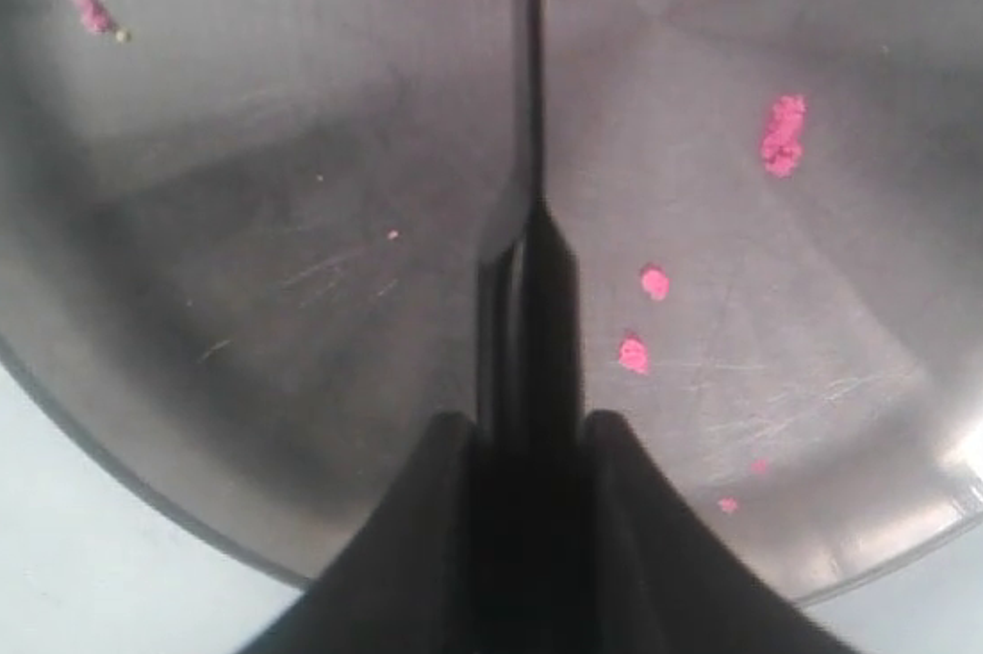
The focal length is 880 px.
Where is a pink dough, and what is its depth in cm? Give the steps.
Pixel: (782, 148)
Edge pixels: (779, 175), (785, 97)
Span in pixels = √((785 − 779)² + (175 − 97)²) = 78 px
True span ≈ 1.5 cm
Depth = focal length × true span / span in pixels = 880 × 1.5 / 78 = 16.9 cm
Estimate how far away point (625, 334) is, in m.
0.181
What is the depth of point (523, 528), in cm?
11.3
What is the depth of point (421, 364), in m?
0.176
